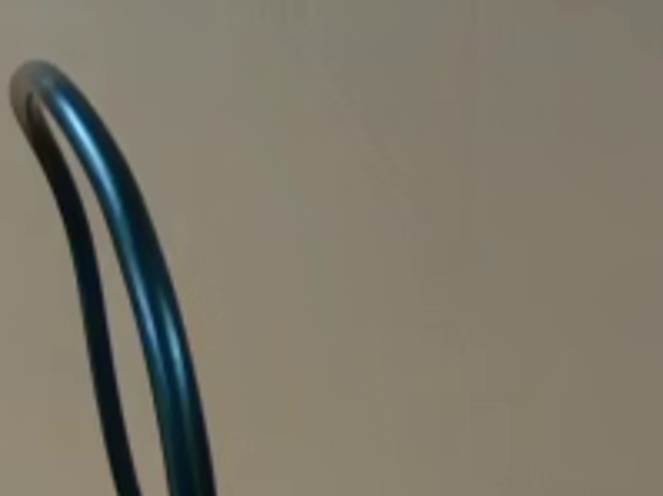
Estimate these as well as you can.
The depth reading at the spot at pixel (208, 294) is 720 mm.
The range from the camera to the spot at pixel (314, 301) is 700 mm.
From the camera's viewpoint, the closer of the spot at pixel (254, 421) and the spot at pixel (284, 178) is the spot at pixel (284, 178).
